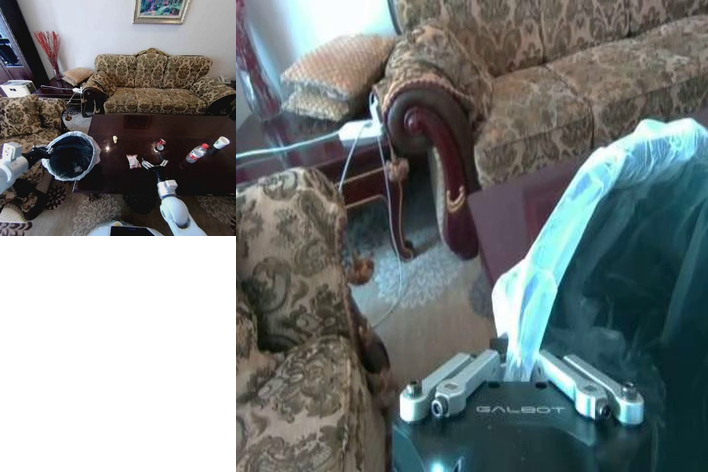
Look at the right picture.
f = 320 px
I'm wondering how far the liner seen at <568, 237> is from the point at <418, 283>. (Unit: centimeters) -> 137.9 cm.
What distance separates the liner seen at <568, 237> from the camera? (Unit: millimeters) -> 168 mm.
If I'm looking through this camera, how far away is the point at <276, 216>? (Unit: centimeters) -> 80.2 cm.
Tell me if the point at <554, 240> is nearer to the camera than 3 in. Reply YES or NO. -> NO.
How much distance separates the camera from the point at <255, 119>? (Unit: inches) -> 71.9 in.
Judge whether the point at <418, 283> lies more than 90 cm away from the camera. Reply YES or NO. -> YES.
